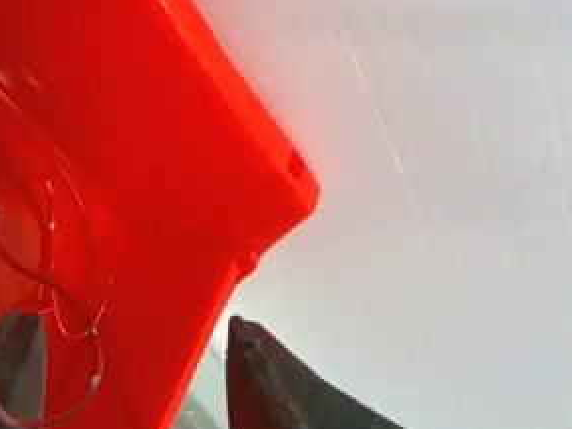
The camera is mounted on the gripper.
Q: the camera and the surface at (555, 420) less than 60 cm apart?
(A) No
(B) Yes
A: (B)
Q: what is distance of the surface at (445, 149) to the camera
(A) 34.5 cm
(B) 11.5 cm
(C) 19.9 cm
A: (C)
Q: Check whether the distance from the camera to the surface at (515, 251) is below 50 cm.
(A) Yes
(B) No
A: (A)
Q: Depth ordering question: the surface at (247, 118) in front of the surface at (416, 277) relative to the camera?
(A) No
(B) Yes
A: (B)
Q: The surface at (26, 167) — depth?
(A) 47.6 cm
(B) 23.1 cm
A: (B)
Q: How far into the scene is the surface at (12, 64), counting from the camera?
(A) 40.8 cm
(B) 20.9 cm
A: (B)
